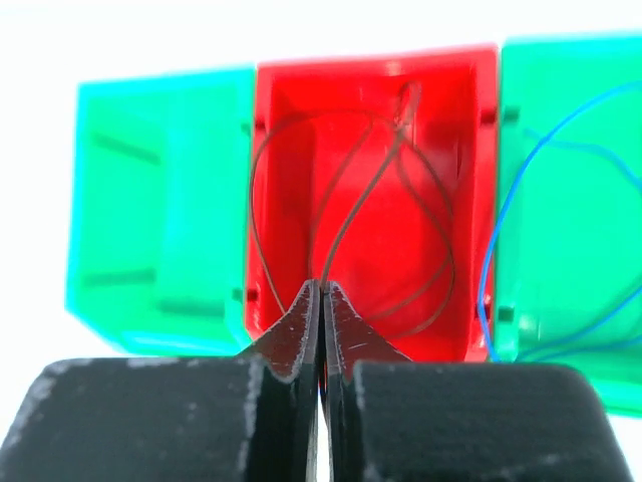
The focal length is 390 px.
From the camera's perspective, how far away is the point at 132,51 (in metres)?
0.325

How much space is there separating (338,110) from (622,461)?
9.15 inches

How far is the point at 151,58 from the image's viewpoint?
320 mm

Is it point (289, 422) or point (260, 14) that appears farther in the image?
point (260, 14)

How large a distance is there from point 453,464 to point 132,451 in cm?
2.4

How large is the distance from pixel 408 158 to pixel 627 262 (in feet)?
0.472

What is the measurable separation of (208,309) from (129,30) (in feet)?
0.800

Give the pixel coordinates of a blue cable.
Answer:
(482, 291)

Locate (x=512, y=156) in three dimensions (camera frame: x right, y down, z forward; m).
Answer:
(0.084, -0.039, 0.175)

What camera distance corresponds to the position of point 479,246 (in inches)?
6.97

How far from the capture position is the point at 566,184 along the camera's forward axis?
23.6cm

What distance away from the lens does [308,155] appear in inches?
10.27

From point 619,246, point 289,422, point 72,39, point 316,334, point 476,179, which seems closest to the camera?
point 289,422

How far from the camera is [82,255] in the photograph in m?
0.238

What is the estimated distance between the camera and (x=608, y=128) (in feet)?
0.757

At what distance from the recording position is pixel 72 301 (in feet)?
0.771

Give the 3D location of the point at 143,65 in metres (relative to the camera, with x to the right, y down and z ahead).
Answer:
(-0.150, -0.147, 0.322)

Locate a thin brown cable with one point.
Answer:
(358,208)

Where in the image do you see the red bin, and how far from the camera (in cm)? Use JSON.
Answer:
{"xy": [381, 81], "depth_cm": 20.1}

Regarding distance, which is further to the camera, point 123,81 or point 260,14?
point 260,14
